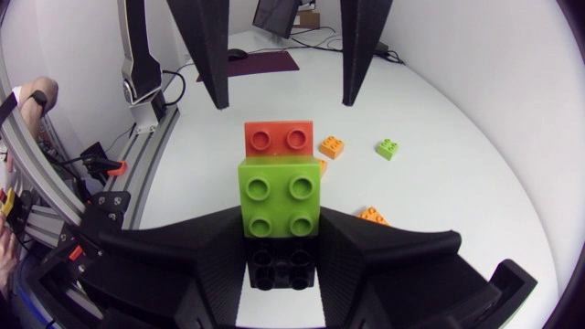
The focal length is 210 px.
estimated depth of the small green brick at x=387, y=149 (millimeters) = 346
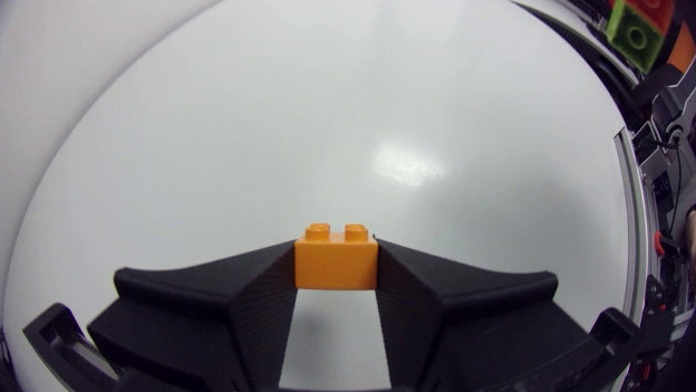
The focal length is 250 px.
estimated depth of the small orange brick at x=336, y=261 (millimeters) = 97
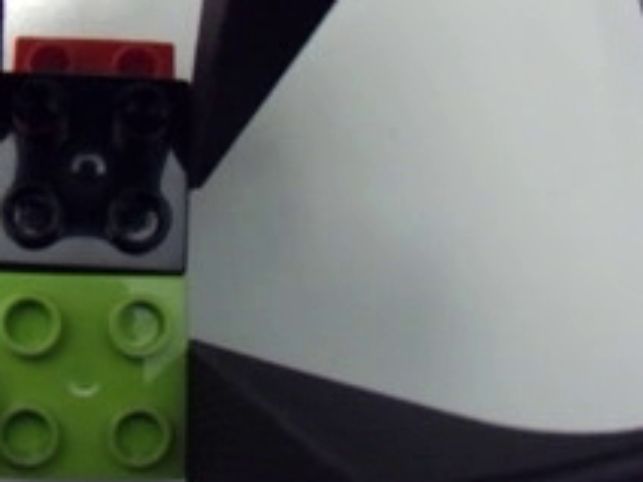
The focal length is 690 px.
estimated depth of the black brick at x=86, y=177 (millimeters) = 105
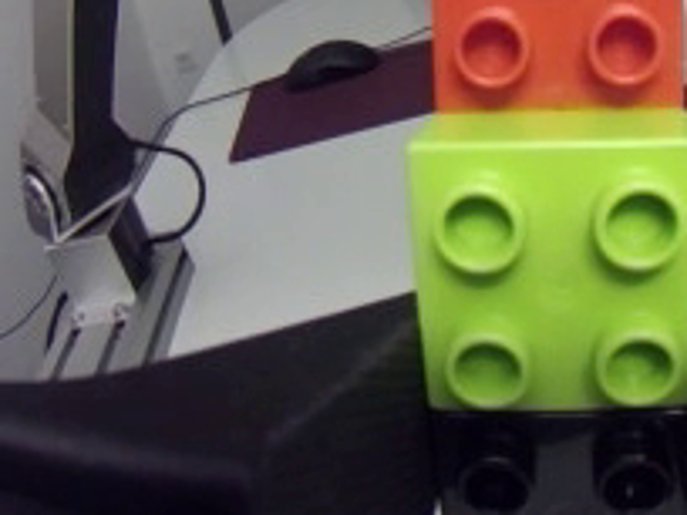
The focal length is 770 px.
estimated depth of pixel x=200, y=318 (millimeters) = 593
